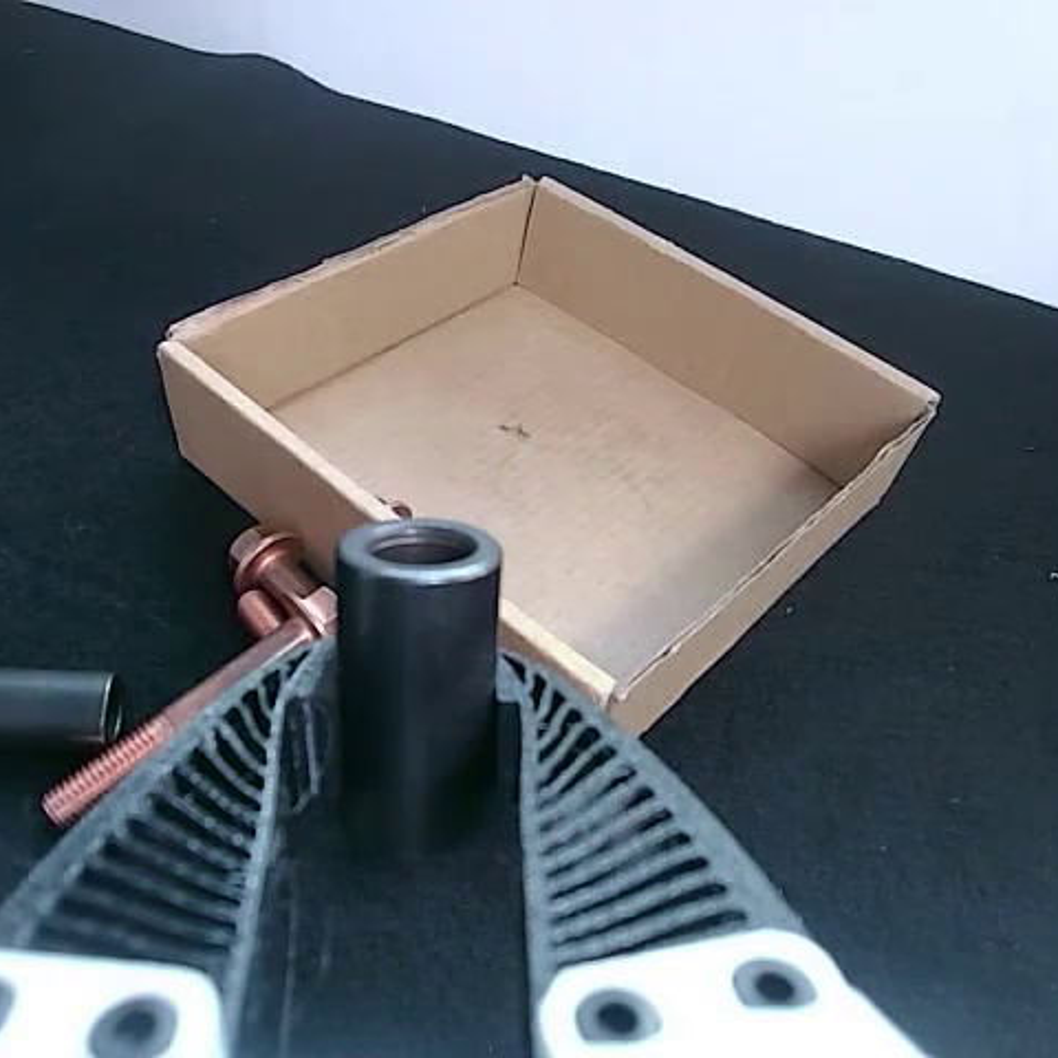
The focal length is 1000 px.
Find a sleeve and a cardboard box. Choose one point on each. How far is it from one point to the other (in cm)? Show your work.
Sleeve: at (413, 585), depth ≈ 11.1 cm
Cardboard box: at (364, 300), depth ≈ 32.7 cm
Gap in the image plane ≈ 8.1 cm
Depth gap = 32.7 − 11.1 = 21.6 cm
Distance = √(gap in the image plane² + depth gap²) = √(8.1² + 21.6²) = 23.1 cm
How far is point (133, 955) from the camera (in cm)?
8.4
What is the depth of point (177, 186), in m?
0.460
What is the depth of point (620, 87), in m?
0.431
